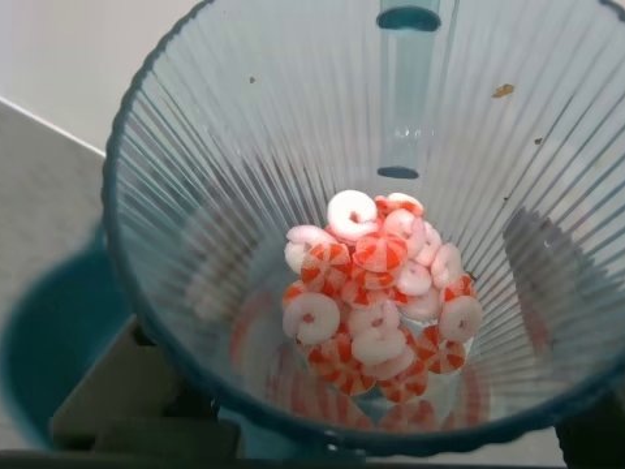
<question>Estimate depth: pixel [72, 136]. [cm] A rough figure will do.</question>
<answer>41 centimetres.</answer>
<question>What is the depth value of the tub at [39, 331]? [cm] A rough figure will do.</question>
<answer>26 centimetres.</answer>
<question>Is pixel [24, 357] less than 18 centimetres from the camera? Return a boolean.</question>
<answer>False</answer>
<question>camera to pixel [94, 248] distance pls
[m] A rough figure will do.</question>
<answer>0.28 metres.</answer>
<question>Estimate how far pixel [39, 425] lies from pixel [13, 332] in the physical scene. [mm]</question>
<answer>52 millimetres.</answer>
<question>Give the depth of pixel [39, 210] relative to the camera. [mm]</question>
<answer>359 millimetres.</answer>
